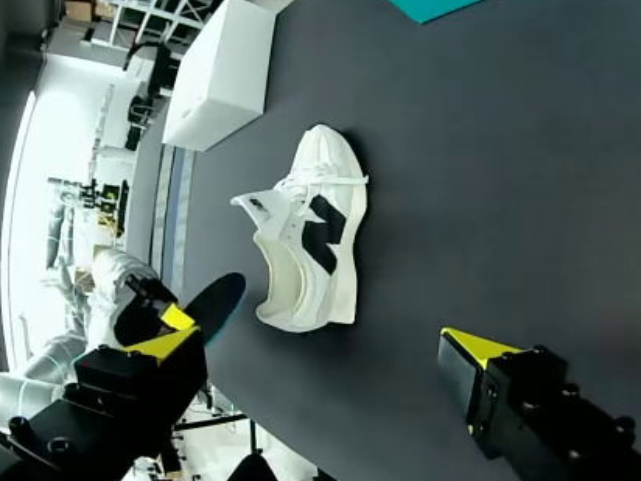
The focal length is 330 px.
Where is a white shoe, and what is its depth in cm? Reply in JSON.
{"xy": [308, 220], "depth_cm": 40.6}
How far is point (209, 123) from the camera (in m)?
0.743
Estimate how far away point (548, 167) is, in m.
0.259
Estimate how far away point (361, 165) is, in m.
0.454
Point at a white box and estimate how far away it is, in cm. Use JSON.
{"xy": [218, 92], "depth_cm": 62.1}
